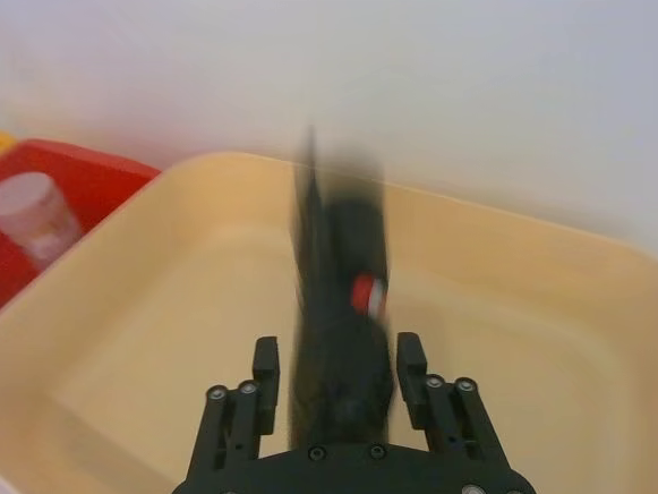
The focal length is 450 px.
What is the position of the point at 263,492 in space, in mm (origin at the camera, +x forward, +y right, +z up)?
(100, -15, -56)

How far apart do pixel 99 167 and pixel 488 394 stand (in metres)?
0.381

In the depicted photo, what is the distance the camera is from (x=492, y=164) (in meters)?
0.292

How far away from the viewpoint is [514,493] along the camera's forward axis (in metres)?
0.099

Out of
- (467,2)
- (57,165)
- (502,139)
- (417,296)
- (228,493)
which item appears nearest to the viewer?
(228,493)

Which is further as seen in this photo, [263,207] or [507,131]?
[263,207]

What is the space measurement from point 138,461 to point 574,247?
0.293m

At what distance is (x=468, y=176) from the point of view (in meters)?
0.307

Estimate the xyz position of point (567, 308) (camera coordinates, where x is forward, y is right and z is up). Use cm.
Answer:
(29.3, 15.6, -4.0)

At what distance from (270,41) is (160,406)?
0.265 metres

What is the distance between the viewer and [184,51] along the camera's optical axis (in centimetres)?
37.5

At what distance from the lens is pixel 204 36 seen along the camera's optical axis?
351 millimetres

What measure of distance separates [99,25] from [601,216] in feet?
1.463

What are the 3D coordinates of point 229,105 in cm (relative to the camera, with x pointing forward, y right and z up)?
(39.0, -8.8, 12.4)

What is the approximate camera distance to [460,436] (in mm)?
128

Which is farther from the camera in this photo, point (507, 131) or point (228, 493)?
point (507, 131)

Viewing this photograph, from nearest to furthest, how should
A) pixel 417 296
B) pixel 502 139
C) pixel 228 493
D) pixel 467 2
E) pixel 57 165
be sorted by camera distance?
pixel 228 493, pixel 467 2, pixel 502 139, pixel 417 296, pixel 57 165

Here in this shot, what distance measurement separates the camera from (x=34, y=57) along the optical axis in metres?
0.486

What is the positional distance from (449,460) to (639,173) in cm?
22.7

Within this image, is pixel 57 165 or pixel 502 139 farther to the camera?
pixel 57 165

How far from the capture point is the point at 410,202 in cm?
31.0

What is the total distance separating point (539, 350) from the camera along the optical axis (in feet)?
0.972

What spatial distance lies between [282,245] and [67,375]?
187 millimetres
